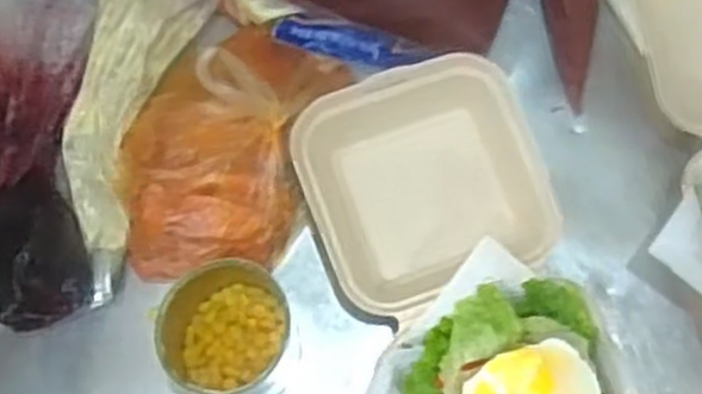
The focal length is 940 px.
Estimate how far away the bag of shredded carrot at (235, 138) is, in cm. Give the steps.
Opposite edges: (262, 27), (264, 266)
True size ≈ 15.4 cm
Size in pixels = sqrt((264 - 262)^2 + (266 - 27)^2) = 239 px
Distance = focal length * true size / size in pixels = 940 * 15.4 / 239 = 60.6 cm
